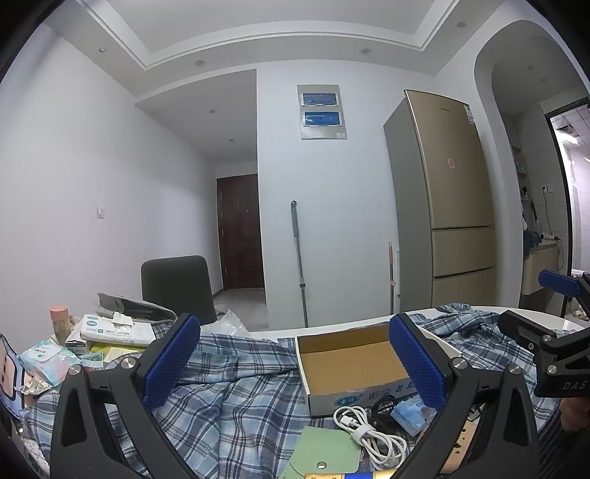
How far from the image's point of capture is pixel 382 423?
0.178 meters

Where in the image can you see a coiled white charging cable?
[369, 433]

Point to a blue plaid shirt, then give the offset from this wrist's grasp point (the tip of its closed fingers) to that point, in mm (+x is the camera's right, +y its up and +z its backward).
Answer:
(229, 391), offset (-100, -182, -155)

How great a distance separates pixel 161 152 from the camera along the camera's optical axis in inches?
85.51

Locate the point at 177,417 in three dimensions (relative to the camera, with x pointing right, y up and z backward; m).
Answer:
(-0.155, -0.222, -0.207)

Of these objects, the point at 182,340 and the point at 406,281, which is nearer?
the point at 182,340

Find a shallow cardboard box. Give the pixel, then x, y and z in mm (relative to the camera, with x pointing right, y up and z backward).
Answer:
(343, 363), at (87, -204, -360)

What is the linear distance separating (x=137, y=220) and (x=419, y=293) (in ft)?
7.903

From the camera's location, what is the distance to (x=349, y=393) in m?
0.229

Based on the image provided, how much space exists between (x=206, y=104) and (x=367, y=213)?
2.004 m

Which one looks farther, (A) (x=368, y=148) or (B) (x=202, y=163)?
(B) (x=202, y=163)

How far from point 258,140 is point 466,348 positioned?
1637mm

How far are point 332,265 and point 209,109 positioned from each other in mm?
2137

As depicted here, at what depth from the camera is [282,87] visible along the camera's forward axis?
1.455 meters

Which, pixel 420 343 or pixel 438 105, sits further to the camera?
pixel 438 105

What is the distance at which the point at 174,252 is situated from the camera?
8.352ft

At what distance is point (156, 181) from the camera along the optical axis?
213.8cm

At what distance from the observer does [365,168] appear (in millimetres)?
1480

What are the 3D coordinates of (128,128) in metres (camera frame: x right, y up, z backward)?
(-1.575, 1.141, -1.480)

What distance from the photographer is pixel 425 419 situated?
162mm

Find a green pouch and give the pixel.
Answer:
(325, 455)

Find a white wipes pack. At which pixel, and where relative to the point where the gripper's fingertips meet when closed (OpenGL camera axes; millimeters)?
(118, 330), offset (-358, -131, -205)

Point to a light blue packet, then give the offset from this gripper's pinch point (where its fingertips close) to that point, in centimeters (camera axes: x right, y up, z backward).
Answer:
(409, 413), offset (12.6, -14.5, -4.4)
